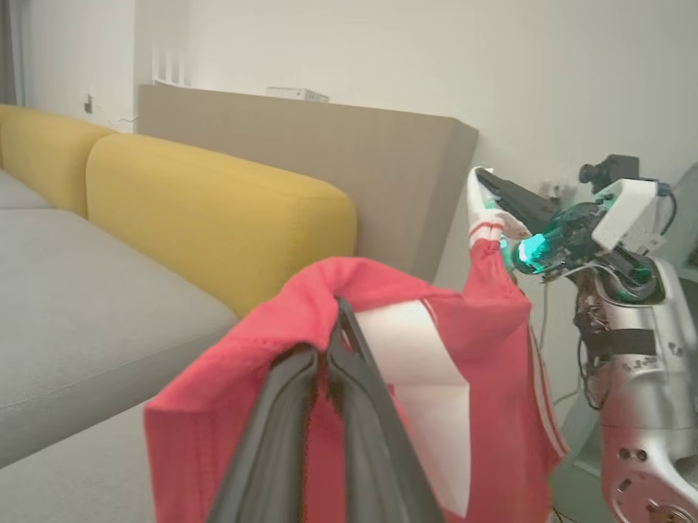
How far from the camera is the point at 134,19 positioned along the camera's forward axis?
5.489 ft

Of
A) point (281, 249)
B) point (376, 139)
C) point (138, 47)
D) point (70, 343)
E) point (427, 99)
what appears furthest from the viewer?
point (138, 47)

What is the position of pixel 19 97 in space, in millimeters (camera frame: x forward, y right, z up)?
(2630, -2671, 1344)

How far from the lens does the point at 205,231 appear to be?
100.9 centimetres

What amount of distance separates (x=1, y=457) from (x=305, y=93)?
137.6 cm

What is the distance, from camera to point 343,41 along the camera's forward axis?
129.8 cm

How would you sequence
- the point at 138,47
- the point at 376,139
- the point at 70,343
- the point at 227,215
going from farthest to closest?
1. the point at 138,47
2. the point at 376,139
3. the point at 227,215
4. the point at 70,343

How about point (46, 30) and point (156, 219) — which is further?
point (46, 30)

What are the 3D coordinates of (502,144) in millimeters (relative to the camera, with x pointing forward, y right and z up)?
(1078, 445, 341)

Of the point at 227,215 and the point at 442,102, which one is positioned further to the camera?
the point at 442,102

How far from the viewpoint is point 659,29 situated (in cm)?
86.6

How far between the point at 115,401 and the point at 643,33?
1408 millimetres

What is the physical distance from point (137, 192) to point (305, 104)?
2.178ft

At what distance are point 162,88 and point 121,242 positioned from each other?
34.55 inches

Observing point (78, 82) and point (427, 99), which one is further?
point (78, 82)

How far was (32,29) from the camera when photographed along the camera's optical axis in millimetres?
2399

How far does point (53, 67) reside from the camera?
2.26m

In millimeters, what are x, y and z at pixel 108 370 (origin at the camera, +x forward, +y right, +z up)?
(590, -430, -196)

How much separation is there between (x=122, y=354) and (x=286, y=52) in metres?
1.32

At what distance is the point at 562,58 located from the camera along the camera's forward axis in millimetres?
976

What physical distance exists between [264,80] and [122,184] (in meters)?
0.73

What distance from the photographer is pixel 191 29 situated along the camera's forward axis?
172.3 centimetres

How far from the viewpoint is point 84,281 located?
2.640ft
